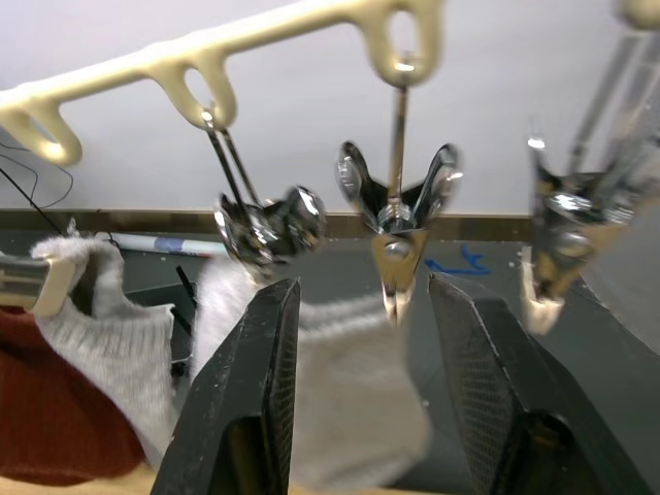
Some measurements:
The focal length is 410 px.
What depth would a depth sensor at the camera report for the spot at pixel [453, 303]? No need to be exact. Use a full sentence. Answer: The spot at pixel [453, 303] has a depth from the camera of 89 mm.
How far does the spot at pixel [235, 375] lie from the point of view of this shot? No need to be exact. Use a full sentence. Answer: The camera is separated from the spot at pixel [235, 375] by 65 mm.
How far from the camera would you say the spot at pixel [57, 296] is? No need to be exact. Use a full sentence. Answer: Along the camera's viewing axis, the spot at pixel [57, 296] is 149 mm out.
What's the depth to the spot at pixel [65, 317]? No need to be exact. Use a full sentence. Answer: The camera is separated from the spot at pixel [65, 317] by 154 mm.
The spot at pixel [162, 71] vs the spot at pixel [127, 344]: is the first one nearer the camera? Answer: Yes
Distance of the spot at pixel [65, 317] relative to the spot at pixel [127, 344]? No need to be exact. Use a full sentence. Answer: A string stretched from the spot at pixel [127, 344] to the spot at pixel [65, 317] would measure 27 mm.
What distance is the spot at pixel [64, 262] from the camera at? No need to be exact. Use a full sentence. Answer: The spot at pixel [64, 262] is at a depth of 149 mm.
